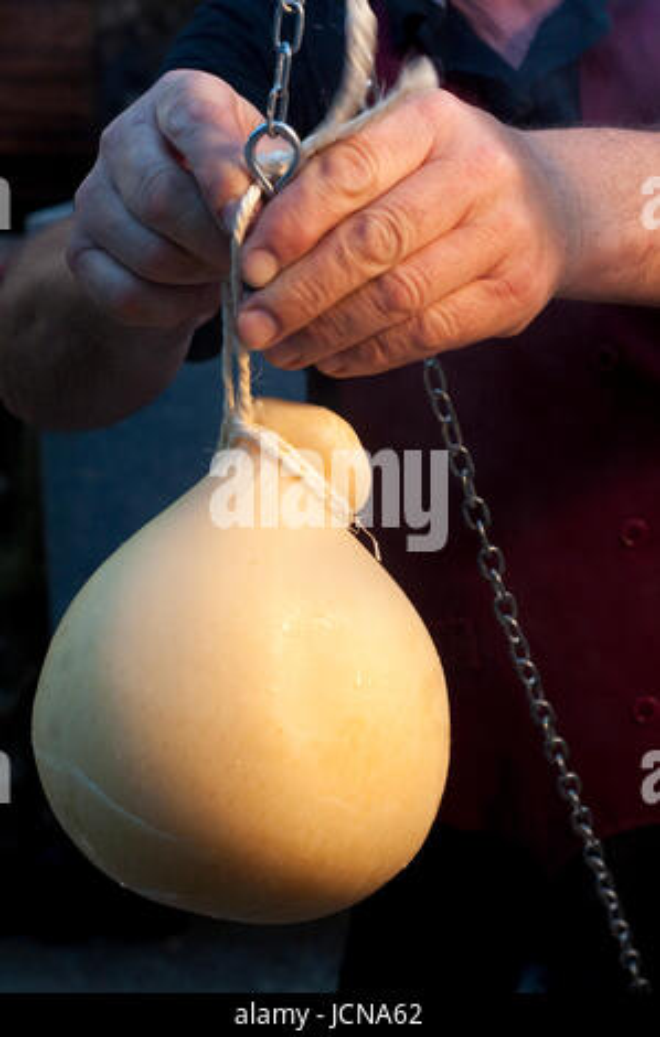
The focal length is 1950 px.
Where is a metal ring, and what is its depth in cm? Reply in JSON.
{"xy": [257, 164], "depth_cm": 72.7}
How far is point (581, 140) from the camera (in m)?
0.813
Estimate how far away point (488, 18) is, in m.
0.975
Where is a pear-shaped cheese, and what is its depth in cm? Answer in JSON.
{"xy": [241, 718], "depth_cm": 73.5}
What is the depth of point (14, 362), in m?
1.038
